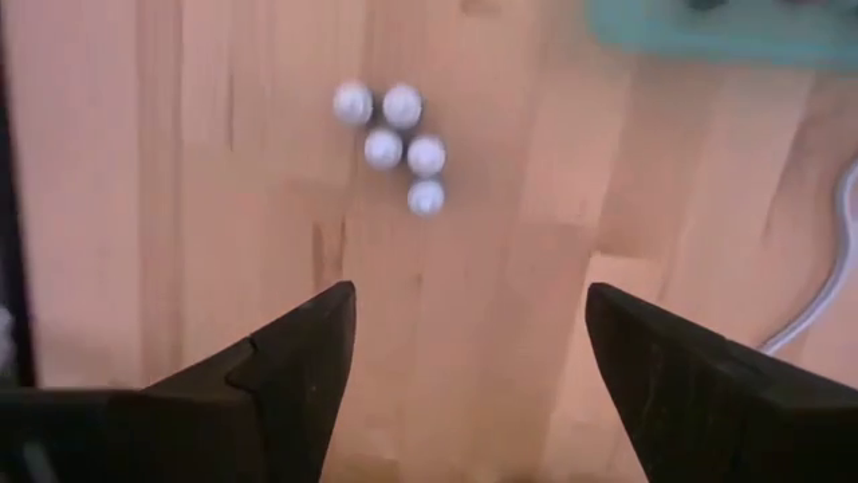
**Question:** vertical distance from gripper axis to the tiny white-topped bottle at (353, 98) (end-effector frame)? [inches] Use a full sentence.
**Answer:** From the hand camera's perspective, the tiny white-topped bottle at (353, 98) is offset from the gripper centerline by 2 inches up.

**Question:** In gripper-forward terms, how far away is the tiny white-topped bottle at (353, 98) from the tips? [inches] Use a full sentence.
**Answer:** Along the gripper's pointing direction, the tiny white-topped bottle at (353, 98) lies ahead of the fingertips by 4 inches.

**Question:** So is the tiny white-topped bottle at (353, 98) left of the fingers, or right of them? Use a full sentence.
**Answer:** With the gripper as reference, the tiny white-topped bottle at (353, 98) sits to the left.

